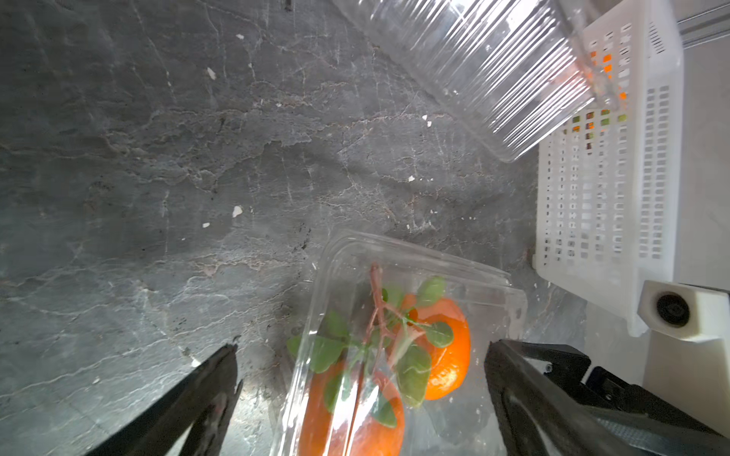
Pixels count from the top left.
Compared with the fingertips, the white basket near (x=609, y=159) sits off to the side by 10.2 inches to the right.
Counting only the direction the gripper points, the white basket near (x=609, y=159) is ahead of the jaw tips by 8.0 inches.
